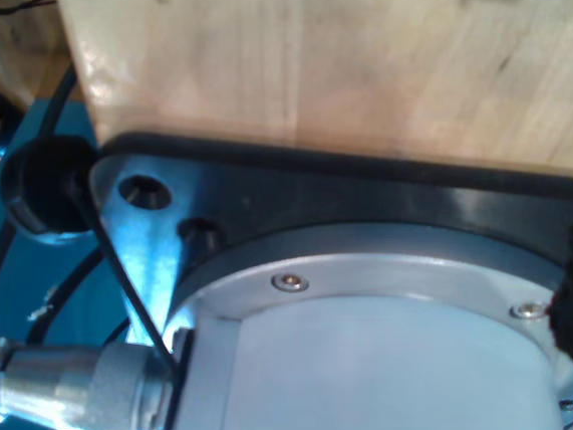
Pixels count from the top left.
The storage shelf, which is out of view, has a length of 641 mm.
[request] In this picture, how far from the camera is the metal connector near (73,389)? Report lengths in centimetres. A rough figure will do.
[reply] 15
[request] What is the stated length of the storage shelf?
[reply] 641 mm
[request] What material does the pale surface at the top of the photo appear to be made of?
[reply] Light-coloured wood
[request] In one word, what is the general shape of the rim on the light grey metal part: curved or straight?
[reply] Curved
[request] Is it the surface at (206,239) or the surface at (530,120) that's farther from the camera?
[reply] surface at (206,239)
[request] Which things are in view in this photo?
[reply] A pale wooden surface, a round grey metal part with screws, a dark metal plate with holes, a black knob-like object, a silver cylindrical connector and dark cables are in view.
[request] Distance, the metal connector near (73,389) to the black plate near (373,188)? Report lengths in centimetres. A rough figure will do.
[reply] 9
